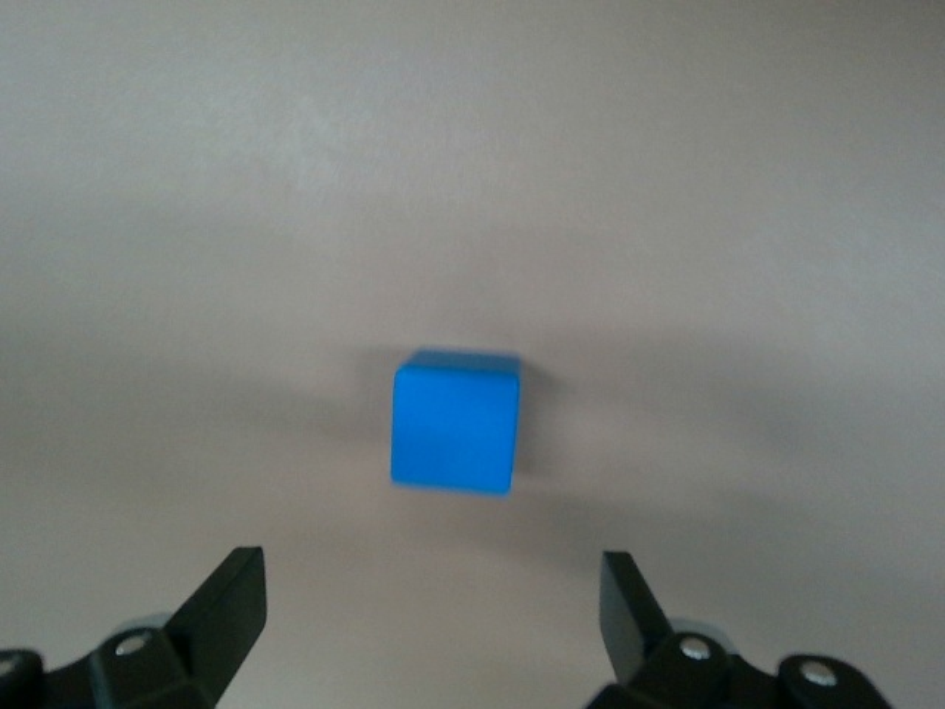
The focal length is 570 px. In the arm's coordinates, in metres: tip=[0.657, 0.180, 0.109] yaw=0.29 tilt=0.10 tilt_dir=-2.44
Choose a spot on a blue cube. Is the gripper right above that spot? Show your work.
Blue cube: at (454, 420)
Going straight down, the gripper lands at: (462, 479)
Offset right in the image ≈ -0.003 m
Offset up in the image ≈ 0.024 m
Image right, in the arm's axes = (cos(yaw), sin(yaw)) = (cos(0.29), sin(0.29)) = (0.958, 0.286)
Image up, in the arm's axes = (-sin(yaw), cos(yaw)) = (-0.286, 0.958)
Move = offset right × image right + offset up × image up = -0.003 × (0.958, 0.286) + 0.024 × (-0.286, 0.958) = (-0.010, 0.022) m
Goal = tip + move = (0.657, 0.180) + (-0.010, 0.022) = (0.647, 0.202) m
Distance to move = √((-0.010)² + 0.022²) = 0.024 m
Lined up (within 0.02 m)? 0.024 ≥ 0.02, so no
